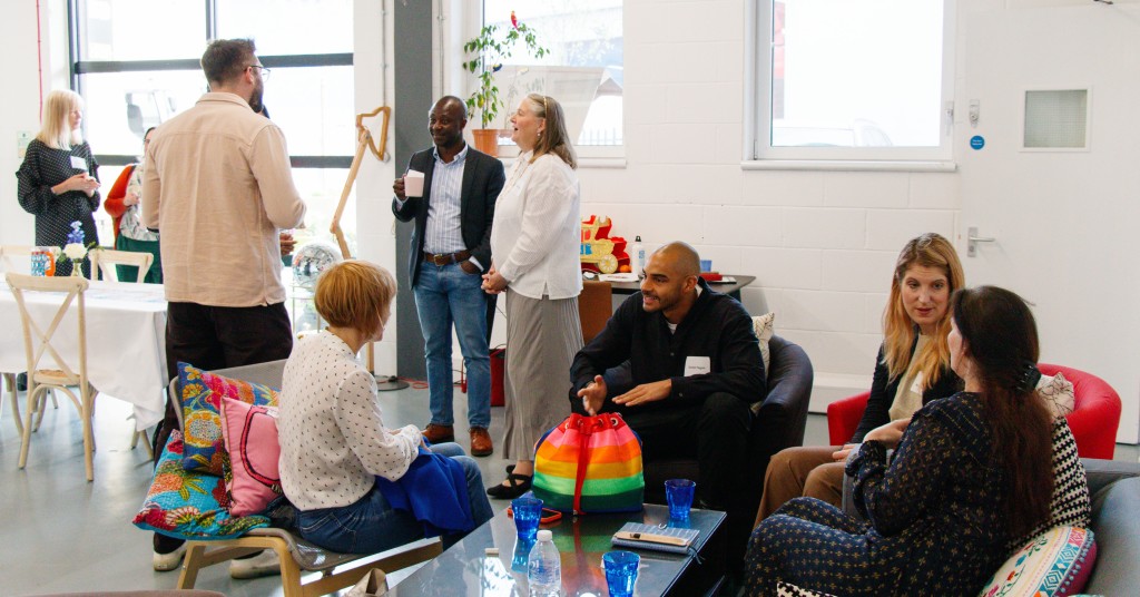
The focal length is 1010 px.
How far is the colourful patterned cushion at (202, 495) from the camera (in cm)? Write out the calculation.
Opposite edges: (171, 434), (269, 526)
Physical size ≈ 33.2 cm
Apparent size = √((269 − 171)² + (526 − 434)²) = 134 px
Depth = focal length × physical size ÷ apparent size = 1010 × 33.2 ÷ 134 = 250.2 cm
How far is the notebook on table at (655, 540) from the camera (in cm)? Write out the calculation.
Opposite edges: (614, 533), (696, 543)
Physical size ≈ 19.2 cm
Apparent size = √((696 − 614)² + (543 − 533)²) = 83 px
Depth = focal length × physical size ÷ apparent size = 1010 × 19.2 ÷ 83 = 233.6 cm
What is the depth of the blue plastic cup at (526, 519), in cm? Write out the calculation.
Opposite edges: (527, 492), (527, 540)
Physical size ≈ 11.0 cm
Apparent size = 540 − 492 = 48 px
Depth = focal length × physical size ÷ apparent size = 1010 × 11.0 ÷ 48 = 231.5 cm
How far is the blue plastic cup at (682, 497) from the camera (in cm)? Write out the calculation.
Opposite edges: (679, 478), (679, 521)
Physical size ≈ 10.8 cm
Apparent size = 521 − 478 = 43 px
Depth = focal length × physical size ÷ apparent size = 1010 × 10.8 ÷ 43 = 253.7 cm
